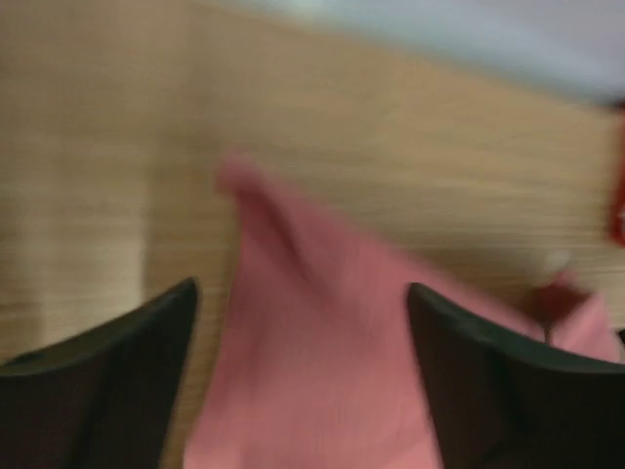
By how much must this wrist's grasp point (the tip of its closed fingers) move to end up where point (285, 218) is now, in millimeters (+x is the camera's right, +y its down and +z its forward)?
(-19, -33, 160)

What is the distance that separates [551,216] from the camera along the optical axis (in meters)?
0.47

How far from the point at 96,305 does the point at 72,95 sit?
13.7 cm

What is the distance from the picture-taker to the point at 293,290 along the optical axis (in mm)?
322

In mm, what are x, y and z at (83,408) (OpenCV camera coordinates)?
(-40, 30, 66)

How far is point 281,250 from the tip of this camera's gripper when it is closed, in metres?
0.17

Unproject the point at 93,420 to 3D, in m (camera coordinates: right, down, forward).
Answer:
(-0.040, 0.034, 0.069)

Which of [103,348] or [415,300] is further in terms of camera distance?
[415,300]

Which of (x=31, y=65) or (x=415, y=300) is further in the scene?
(x=31, y=65)

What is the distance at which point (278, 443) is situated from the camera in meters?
0.34

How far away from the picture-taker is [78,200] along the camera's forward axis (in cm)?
24.5

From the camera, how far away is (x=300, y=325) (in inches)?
13.03

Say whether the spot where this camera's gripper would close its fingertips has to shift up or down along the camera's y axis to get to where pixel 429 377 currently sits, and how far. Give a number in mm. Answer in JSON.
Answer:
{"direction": "down", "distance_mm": 25}

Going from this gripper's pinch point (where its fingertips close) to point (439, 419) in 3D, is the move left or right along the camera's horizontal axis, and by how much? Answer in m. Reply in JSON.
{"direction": "right", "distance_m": 0.039}

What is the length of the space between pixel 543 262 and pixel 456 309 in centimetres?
44.7

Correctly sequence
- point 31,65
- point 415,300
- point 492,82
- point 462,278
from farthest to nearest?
point 462,278 > point 492,82 > point 31,65 > point 415,300

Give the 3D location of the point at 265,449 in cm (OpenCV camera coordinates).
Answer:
(-4.3, 19.0, 33.8)

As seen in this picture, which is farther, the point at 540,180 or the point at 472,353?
the point at 540,180

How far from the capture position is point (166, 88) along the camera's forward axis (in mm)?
254

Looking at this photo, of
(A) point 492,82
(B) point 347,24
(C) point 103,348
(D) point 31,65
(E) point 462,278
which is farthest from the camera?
(E) point 462,278

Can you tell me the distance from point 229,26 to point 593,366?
0.919 feet

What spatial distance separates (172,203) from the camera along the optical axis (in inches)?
10.66

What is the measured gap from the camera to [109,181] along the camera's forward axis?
0.822 ft

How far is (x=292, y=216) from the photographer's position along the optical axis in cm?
31.2

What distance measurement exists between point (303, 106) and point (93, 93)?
0.472 ft

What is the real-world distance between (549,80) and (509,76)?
6.1 cm

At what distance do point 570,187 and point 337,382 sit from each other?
37.6 cm
